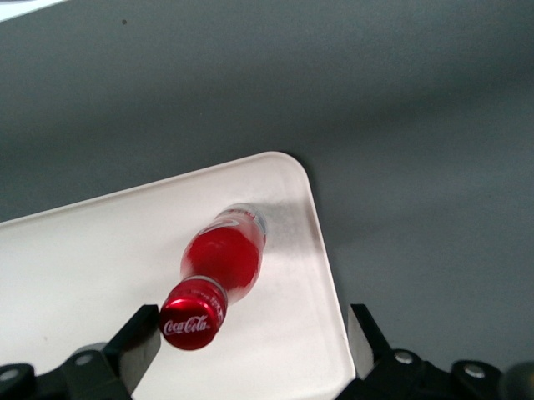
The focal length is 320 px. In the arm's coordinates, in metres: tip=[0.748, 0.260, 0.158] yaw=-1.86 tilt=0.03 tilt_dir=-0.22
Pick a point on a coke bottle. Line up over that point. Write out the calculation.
Coke bottle: at (221, 260)
Spot straight below the gripper: (255, 279)
Gap right in the picture ≈ -0.018 m
Gap up in the picture ≈ 0.018 m
Picture right, in the arm's axes = (cos(yaw), sin(yaw)) = (cos(-1.86), sin(-1.86)) = (-0.285, -0.958)
Picture up, in the arm's axes = (-sin(yaw), cos(yaw)) = (0.958, -0.285)
Move = gap right × picture right + gap up × picture up = -0.018 × (-0.285, -0.958) + 0.018 × (0.958, -0.285) = (0.022, 0.012) m
Goal = tip + move = (0.748, 0.260) + (0.022, 0.012) = (0.770, 0.272) m
Distance to move = √(0.022² + 0.012²) = 0.025 m
Lined up before moving (within 0.02 m)? 0.025 ≥ 0.02, so no
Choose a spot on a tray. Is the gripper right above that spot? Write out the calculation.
Tray: at (82, 262)
Spot straight below the gripper: (255, 279)
Gap right in the picture ≈ -0.179 m
Gap up in the picture ≈ -0.021 m, ignoring height (the point only appears above the landing spot because of the viewpoint)
Picture right, in the arm's axes = (cos(yaw), sin(yaw)) = (cos(-1.86), sin(-1.86)) = (-0.285, -0.958)
Picture up, in the arm's axes = (-sin(yaw), cos(yaw)) = (0.958, -0.285)
Move = gap right × picture right + gap up × picture up = -0.179 × (-0.285, -0.958) + (-0.021) × (0.958, -0.285) = (0.031, 0.177) m
Goal = tip + move = (0.748, 0.260) + (0.031, 0.177) = (0.779, 0.437) m
Distance to move = √(0.031² + 0.177²) = 0.180 m
Lined up (within 0.02 m)? 0.180 ≥ 0.02, so no
